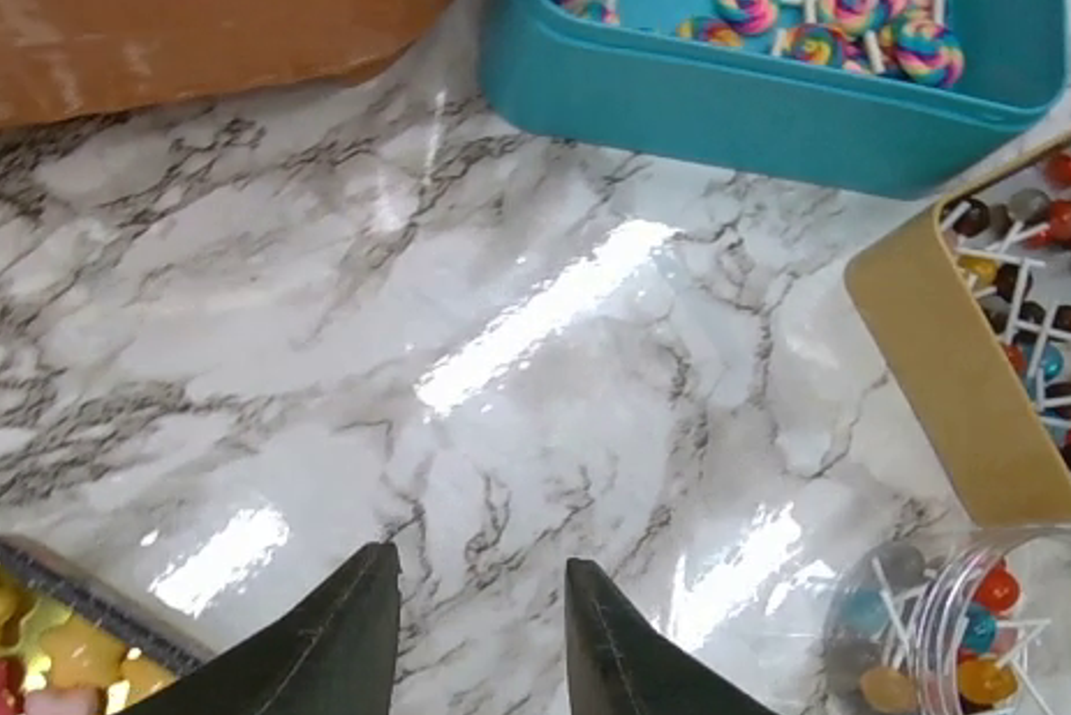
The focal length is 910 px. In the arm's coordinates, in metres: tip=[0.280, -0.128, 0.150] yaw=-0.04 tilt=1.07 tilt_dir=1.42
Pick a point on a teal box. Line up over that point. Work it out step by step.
Teal box: pixel (639, 89)
Going straight down, the gripper lands at: (410, 606)
Offset right in the image ≈ 0.066 m
Offset up in the image ≈ 0.156 m
Image right, in the arm's axes = (cos(yaw), sin(yaw)) = (cos(-0.04), sin(-0.04)) = (0.999, -0.040)
Image up, in the arm's axes = (-sin(yaw), cos(yaw)) = (0.040, 0.999)
Move = offset right × image right + offset up × image up = 0.066 × (0.999, -0.040) + 0.156 × (0.040, 0.999) = (0.072, 0.153) m
New position = tip + move = (0.280, -0.128) + (0.072, 0.153) = (0.352, 0.025) m
Length of the move = √(0.072² + 0.153²) = 0.169 m
Already lined up (within 0.02 m)? 0.169 ≥ 0.02, so no
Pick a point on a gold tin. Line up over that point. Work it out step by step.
Gold tin: pixel (907, 285)
Going straight down, the gripper lands at: (410, 606)
Offset right in the image ≈ 0.161 m
Offset up in the image ≈ 0.103 m
Image right, in the arm's axes = (cos(yaw), sin(yaw)) = (cos(-0.04), sin(-0.04)) = (0.999, -0.040)
Image up, in the arm's axes = (-sin(yaw), cos(yaw)) = (0.040, 0.999)
Move = offset right × image right + offset up × image up = 0.161 × (0.999, -0.040) + 0.103 × (0.040, 0.999) = (0.165, 0.096) m
New position = tip + move = (0.280, -0.128) + (0.165, 0.096) = (0.445, -0.032) m
Length of the move = √(0.165² + 0.096²) = 0.191 m
Already lined up (within 0.02 m)? 0.191 ≥ 0.02, so no
